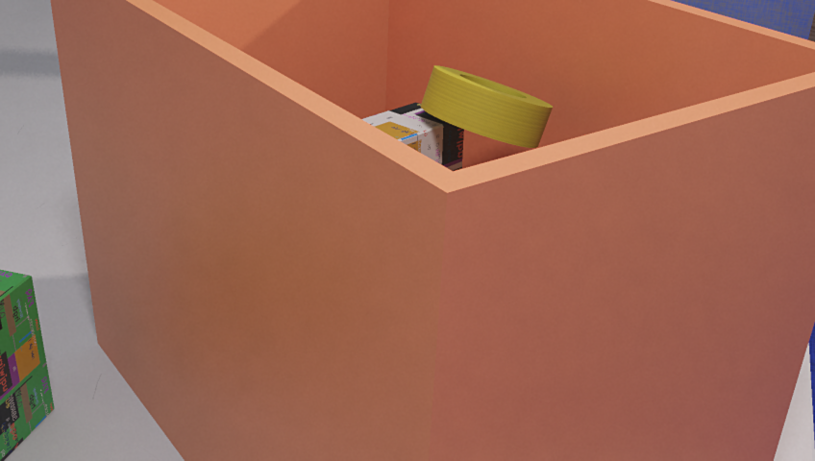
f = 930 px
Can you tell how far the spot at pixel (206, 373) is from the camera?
Approx. 0.393 m
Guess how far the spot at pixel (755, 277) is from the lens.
Approx. 0.332 m
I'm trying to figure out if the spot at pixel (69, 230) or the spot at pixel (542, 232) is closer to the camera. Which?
The spot at pixel (542, 232)
